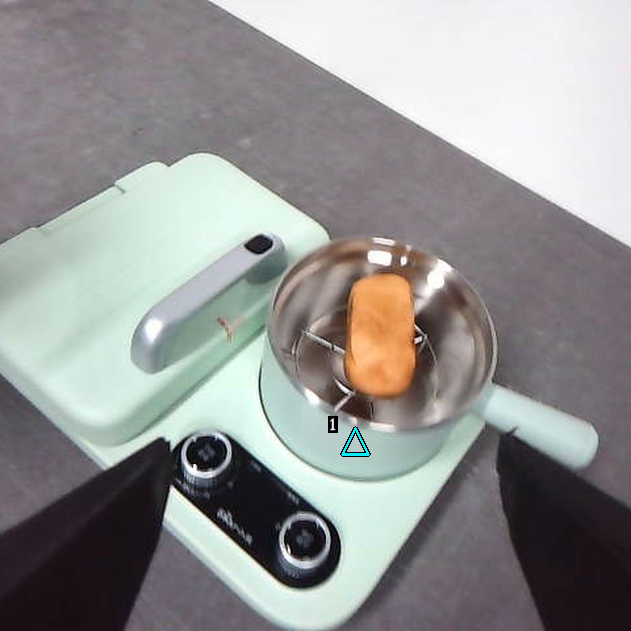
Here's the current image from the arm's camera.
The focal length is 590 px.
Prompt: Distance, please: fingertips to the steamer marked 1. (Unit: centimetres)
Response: 25.1

